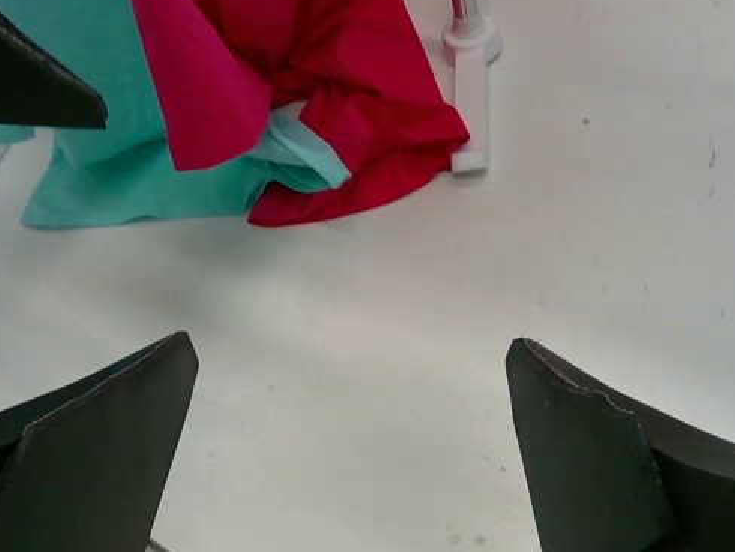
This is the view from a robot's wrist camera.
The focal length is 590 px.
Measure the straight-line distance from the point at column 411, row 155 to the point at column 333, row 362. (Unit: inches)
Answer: 7.9 inches
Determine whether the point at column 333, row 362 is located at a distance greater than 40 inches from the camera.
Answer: no
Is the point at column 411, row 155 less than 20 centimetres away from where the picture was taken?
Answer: no
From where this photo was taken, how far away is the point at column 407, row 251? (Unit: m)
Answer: 0.503 metres
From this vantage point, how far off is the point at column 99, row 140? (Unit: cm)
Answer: 59.2 centimetres
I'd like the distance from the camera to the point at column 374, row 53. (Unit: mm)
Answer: 605 millimetres
